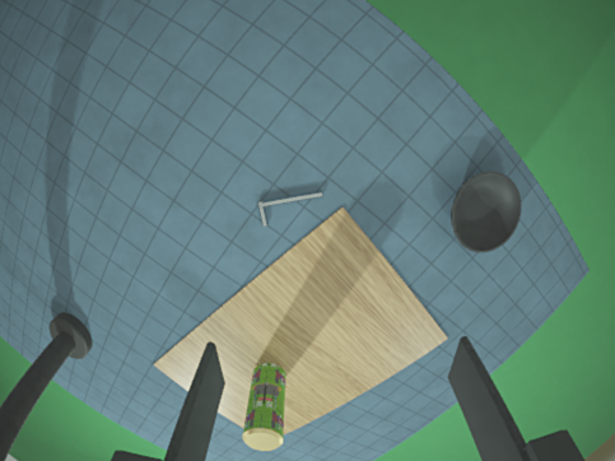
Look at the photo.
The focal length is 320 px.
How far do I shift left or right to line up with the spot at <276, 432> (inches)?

left by 2.3 in

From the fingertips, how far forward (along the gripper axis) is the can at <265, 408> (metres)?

around 0.188 m

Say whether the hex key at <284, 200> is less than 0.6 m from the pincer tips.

yes

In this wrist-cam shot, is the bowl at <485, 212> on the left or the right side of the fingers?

right

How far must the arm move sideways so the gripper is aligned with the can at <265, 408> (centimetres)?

left by 7.4 cm

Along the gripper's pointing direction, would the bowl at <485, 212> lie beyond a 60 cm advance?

no

